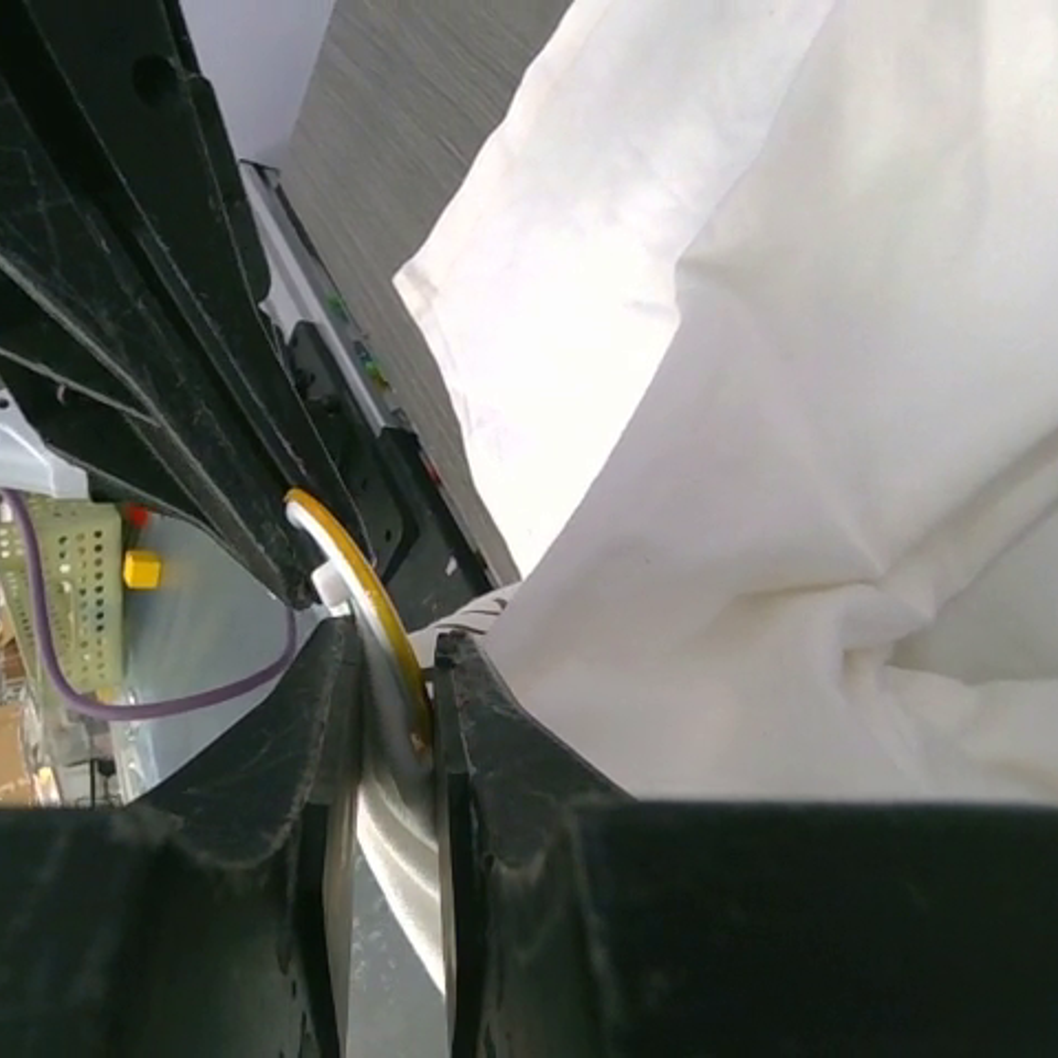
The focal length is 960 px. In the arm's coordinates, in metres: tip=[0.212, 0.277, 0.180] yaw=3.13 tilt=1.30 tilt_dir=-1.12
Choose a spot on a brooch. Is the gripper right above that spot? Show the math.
Brooch: at (369, 600)
Where the gripper would land: (941, 655)
Gap right in the picture ≈ 0.009 m (measured parallel to the ground, though from here the point appears left of the landing spot)
Gap up in the picture ≈ 0.005 m
Picture right, in the arm's axes = (cos(yaw), sin(yaw)) = (cos(3.13), sin(3.13)) = (-1.000, 0.012)
Picture up, in the arm's axes = (-sin(yaw), cos(yaw)) = (-0.012, -1.000)
Move = gap right × picture right + gap up × picture up = 0.009 × (-1.000, 0.012) + 0.005 × (-0.012, -1.000) = (-0.009, -0.005) m
Target = tip + move = (0.212, 0.277) + (-0.009, -0.005) = (0.203, 0.272) m
Distance to move = √((-0.009)² + (-0.005)²) = 0.010 m
Lined up (within 0.02 m)? 0.010 < 0.02, so yes
